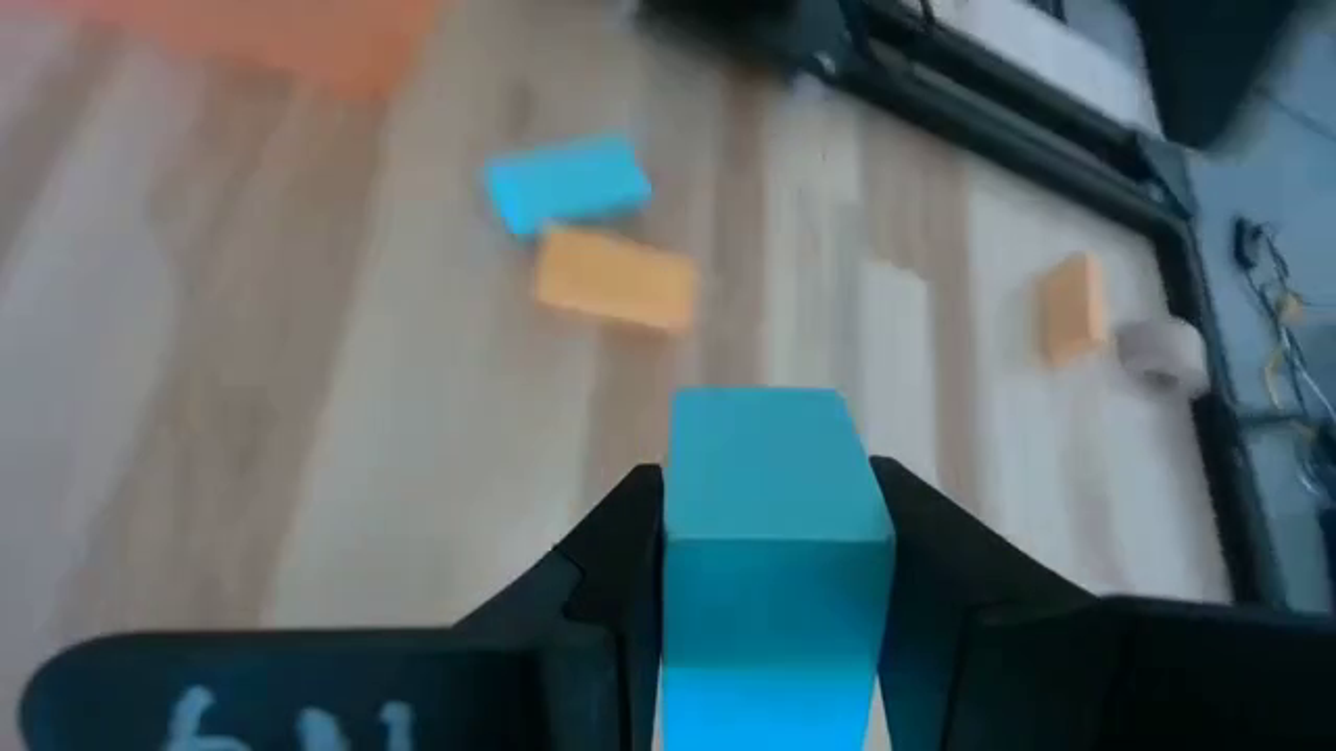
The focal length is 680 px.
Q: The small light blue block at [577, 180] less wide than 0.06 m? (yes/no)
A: Yes
